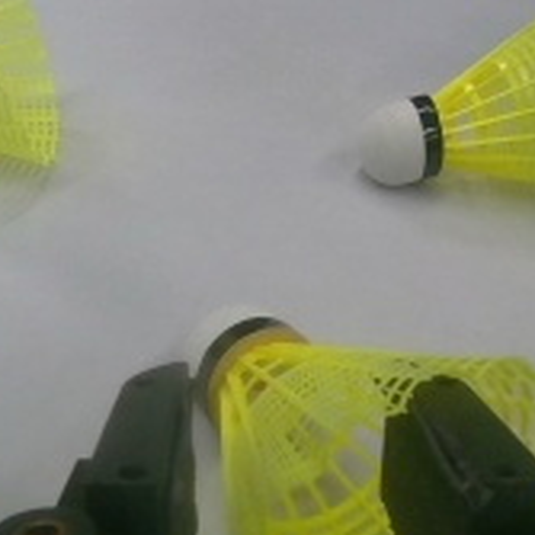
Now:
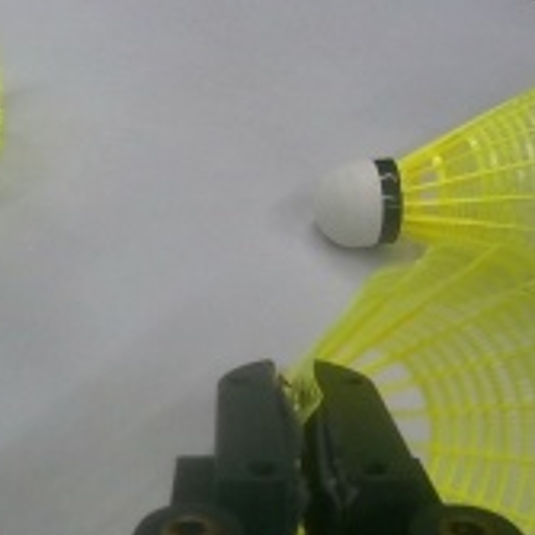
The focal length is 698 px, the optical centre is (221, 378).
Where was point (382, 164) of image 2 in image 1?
[419, 101]
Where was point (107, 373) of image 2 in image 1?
[189, 308]
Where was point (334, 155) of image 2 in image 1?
[367, 115]
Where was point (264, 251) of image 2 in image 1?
[316, 198]
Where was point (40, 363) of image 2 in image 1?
[126, 306]
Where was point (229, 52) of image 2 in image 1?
[253, 45]
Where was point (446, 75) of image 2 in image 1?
[461, 41]
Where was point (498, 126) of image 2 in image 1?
[523, 47]
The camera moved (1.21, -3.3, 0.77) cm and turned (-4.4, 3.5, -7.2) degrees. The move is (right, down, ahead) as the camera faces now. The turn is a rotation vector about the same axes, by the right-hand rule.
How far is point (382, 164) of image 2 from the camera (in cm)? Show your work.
In image 1: (419, 101)
Lens distortion: small
With the camera's turn undone = (419, 101) rotated by (4.4, -3.5, 7.2) degrees = (416, 68)
Disparity in y = 68 - 164 = -96 px
Pixels from centre = 68 - 378 = -310 px
Depth = (focal length · move down - pixels from centre · move ahead) / disparity = (698 · (-3.3) - (-310) · 0.77) / (-96) = (-2303.4 - (-238.7)) / (-96) = -2064.7 / (-96) = 21.5 cm
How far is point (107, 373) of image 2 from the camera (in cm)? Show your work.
In image 1: (189, 308)
Lens distortion: small
With the camera's turn undone = (189, 308) rotated by (4.4, -3.5, 7.2) degrees = (158, 247)
Disparity in y = 247 - 373 = -126 px
Pixels from centre = 247 - 378 = -131 px
Depth = (focal length · move down - pixels from centre · move ahead) / disparity = (698 · (-3.3) - (-131) · 0.77) / (-126) = (-2303.4 - (-100.87)) / (-126) = -2202.53 / (-126) = 17.5 cm
